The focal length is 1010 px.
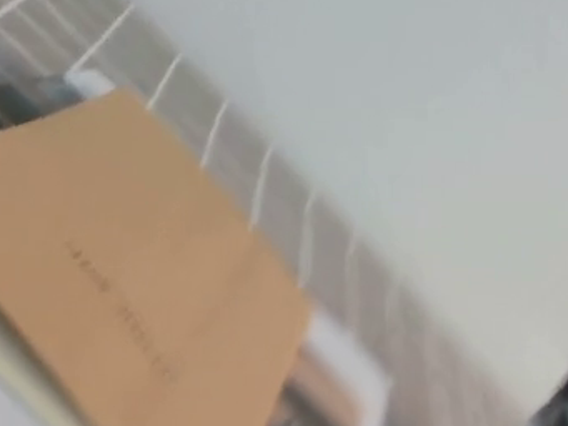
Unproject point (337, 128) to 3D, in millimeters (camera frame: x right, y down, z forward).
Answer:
(42, -67, 793)

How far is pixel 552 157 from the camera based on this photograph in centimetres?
79.1

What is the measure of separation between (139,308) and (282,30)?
45.2 cm

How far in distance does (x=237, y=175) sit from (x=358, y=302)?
0.127 meters

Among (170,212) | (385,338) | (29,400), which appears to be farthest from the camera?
(385,338)

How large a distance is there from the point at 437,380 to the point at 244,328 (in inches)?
14.31

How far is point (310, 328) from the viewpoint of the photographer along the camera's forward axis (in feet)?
1.608

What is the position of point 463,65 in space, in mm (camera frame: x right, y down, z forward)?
(138, -113, 767)

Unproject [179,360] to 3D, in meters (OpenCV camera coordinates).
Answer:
(-0.037, 0.052, 0.357)

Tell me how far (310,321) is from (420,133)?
0.343 m

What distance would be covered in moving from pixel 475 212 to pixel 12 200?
53.8 cm

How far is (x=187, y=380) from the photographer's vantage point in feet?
1.157

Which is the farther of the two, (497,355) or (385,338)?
(497,355)

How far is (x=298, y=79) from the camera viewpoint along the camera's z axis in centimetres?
78.1

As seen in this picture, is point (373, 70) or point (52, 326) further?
point (373, 70)

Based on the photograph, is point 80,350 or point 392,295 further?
point 392,295

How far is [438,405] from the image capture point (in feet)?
2.334

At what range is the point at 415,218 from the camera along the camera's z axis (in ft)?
2.686

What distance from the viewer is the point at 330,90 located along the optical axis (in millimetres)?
782

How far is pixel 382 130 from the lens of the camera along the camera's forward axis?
79.2 centimetres

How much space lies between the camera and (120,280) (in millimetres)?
355

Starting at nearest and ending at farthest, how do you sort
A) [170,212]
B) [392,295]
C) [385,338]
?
[170,212] < [385,338] < [392,295]

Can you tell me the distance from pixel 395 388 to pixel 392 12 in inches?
11.16
